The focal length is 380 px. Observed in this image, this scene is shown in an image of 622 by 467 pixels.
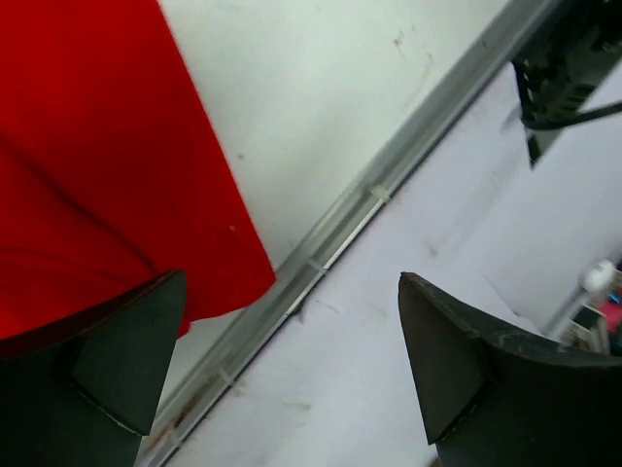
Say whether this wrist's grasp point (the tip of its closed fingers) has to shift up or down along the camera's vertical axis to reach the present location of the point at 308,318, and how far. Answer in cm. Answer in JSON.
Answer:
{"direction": "down", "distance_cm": 3.8}

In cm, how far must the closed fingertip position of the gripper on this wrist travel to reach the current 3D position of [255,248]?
6.8

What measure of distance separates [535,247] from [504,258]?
2.33 inches

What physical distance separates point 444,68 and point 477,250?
17.6 cm

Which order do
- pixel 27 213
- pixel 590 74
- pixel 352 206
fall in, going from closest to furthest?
pixel 27 213
pixel 352 206
pixel 590 74

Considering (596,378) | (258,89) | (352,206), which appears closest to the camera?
(596,378)

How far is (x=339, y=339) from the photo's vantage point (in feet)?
0.947

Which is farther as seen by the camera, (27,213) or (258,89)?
(258,89)

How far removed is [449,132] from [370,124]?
0.221 ft

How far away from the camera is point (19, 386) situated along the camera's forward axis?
65 mm

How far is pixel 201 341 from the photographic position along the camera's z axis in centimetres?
22.7

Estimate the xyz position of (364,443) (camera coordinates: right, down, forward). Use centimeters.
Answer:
(6.3, 21.2, 39.0)

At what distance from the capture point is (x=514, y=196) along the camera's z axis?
0.341 metres

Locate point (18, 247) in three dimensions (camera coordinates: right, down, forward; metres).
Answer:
(-0.116, 0.004, 0.154)

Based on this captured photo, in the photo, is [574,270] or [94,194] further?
[574,270]

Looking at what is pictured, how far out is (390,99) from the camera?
0.224m

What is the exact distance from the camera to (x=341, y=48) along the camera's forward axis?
0.637 feet

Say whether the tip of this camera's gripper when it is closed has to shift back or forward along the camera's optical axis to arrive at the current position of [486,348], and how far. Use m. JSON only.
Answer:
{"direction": "back", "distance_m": 0.073}

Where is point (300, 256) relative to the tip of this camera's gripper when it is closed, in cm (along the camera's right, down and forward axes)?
(0.4, -0.5, 9.1)

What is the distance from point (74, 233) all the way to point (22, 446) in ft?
0.372

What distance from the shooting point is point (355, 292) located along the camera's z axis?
27.4 cm

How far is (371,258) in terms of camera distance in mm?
269

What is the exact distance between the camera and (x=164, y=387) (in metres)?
0.227

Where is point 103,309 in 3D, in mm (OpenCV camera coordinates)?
(-54, 20, 102)

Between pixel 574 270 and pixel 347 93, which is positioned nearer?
pixel 347 93

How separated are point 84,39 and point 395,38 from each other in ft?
0.503

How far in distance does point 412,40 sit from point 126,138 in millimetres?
163
